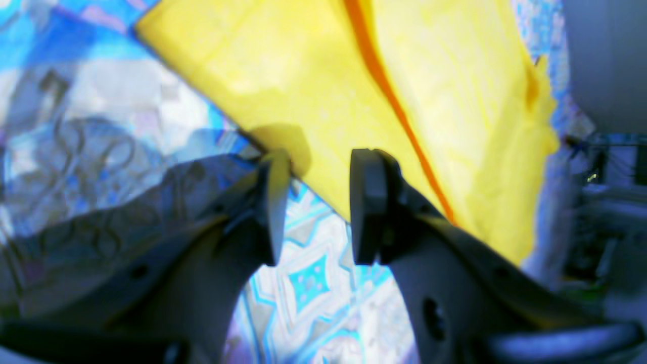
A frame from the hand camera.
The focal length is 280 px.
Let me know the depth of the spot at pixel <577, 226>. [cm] 117.4 cm
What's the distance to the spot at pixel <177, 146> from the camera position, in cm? 11.6 cm
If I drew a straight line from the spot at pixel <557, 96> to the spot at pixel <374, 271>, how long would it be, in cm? 77.4 cm
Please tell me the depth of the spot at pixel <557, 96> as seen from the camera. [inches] 27.0 in
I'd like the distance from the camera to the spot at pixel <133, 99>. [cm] 10.5 cm
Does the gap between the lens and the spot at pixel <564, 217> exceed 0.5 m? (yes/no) yes
